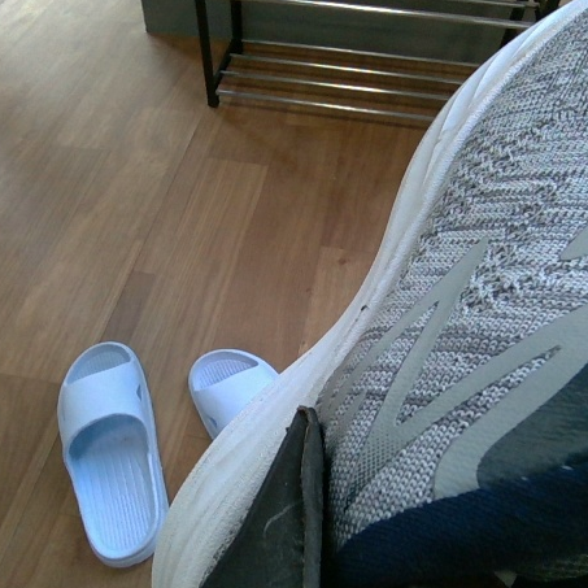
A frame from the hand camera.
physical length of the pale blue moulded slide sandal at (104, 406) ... 25.3 centimeters
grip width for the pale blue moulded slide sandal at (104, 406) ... 9.8 centimeters
